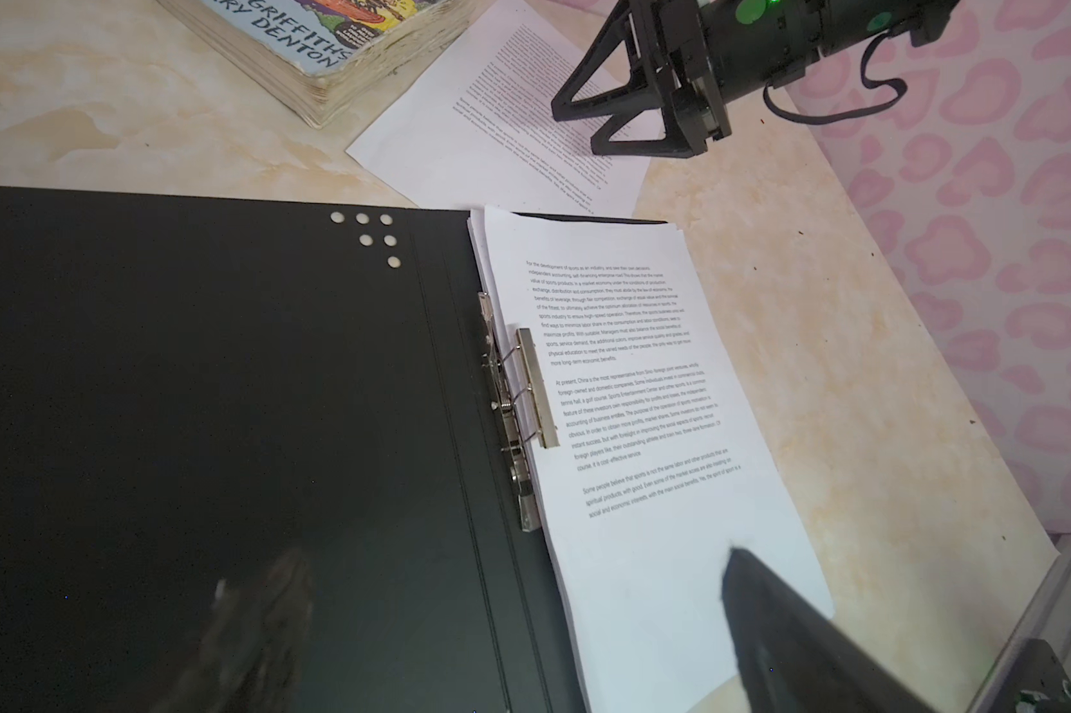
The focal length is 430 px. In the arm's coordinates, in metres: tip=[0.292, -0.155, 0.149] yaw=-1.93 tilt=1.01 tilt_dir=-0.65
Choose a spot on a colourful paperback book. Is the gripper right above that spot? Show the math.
Colourful paperback book: pixel (311, 14)
Spot straight below the gripper: (387, 575)
Offset right in the image ~ -0.094 m
Offset up in the image ~ 0.309 m
Image right, in the arm's axes = (cos(yaw), sin(yaw)) = (cos(-1.93), sin(-1.93)) = (-0.352, -0.936)
Image up, in the arm's axes = (-sin(yaw), cos(yaw)) = (0.936, -0.352)
Move = offset right * image right + offset up * image up = -0.094 * (-0.352, -0.936) + 0.309 * (0.936, -0.352) = (0.322, -0.021) m
New position = tip + move = (0.292, -0.155) + (0.322, -0.021) = (0.614, -0.176) m
Distance to move = sqrt(0.322**2 + (-0.021)**2) = 0.323 m
Lined up (within 0.02 m)? 0.323 >= 0.02, so no
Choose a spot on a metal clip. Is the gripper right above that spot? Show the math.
Metal clip: pixel (532, 395)
Spot straight below the gripper: (387, 575)
Offset right in the image ~ 0.067 m
Offset up in the image ~ 0.085 m
Image right, in the arm's axes = (cos(yaw), sin(yaw)) = (cos(-1.93), sin(-1.93)) = (-0.352, -0.936)
Image up, in the arm's axes = (-sin(yaw), cos(yaw)) = (0.936, -0.352)
Move = offset right * image right + offset up * image up = 0.067 * (-0.352, -0.936) + 0.085 * (0.936, -0.352) = (0.056, -0.093) m
New position = tip + move = (0.292, -0.155) + (0.056, -0.093) = (0.348, -0.248) m
Distance to move = sqrt(0.056**2 + (-0.093)**2) = 0.109 m
Lined up (within 0.02 m)? 0.109 >= 0.02, so no
